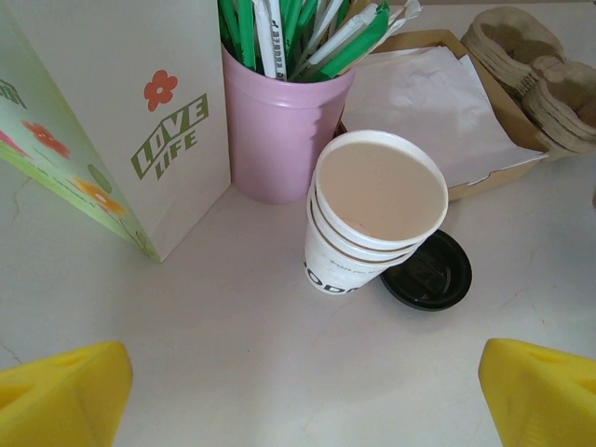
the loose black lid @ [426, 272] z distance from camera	0.361m
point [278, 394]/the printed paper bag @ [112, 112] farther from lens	point [278, 394]
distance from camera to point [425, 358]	0.330m
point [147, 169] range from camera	0.246m
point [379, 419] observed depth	0.301m
